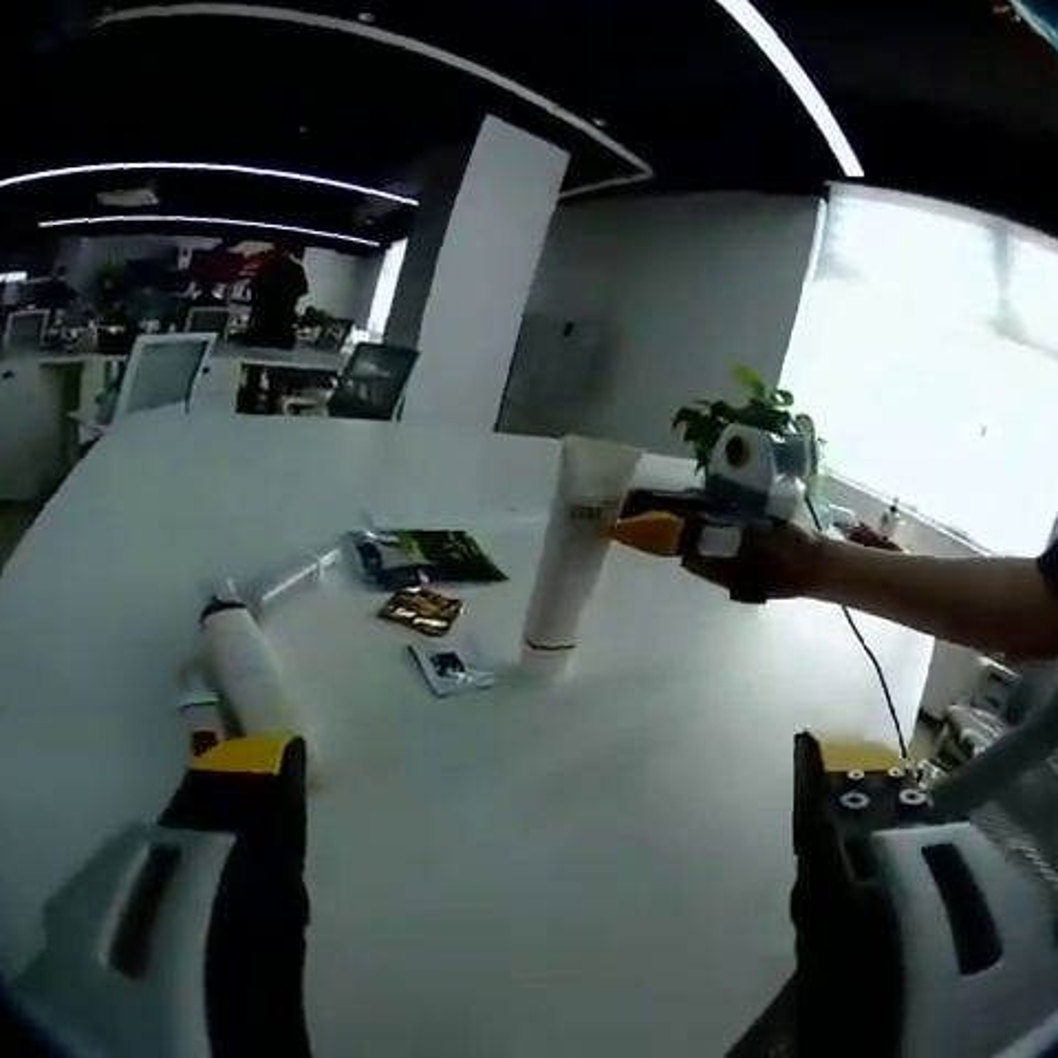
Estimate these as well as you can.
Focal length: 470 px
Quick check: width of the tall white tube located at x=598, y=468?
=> roughly 0.043 m
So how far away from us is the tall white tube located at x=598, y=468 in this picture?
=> roughly 0.297 m
